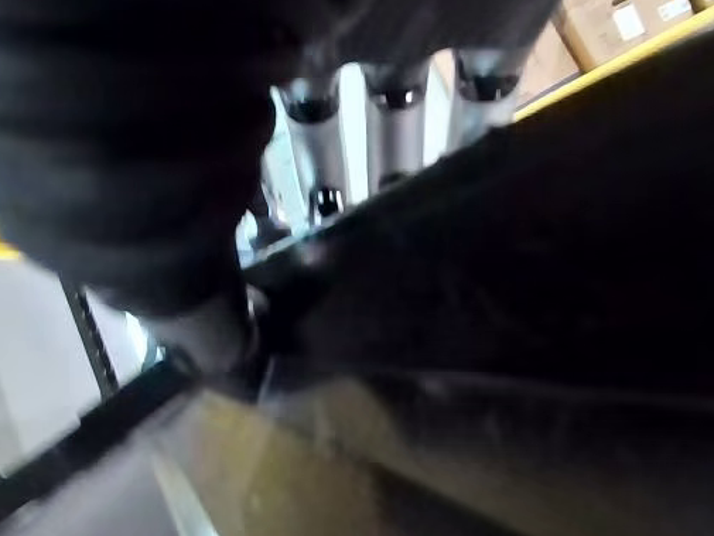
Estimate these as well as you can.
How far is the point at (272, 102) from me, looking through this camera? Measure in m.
0.070 m

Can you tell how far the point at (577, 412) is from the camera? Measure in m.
0.085 m

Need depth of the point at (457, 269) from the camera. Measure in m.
0.095 m

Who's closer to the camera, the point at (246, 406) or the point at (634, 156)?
The point at (634, 156)

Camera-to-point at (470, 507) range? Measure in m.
0.081 m

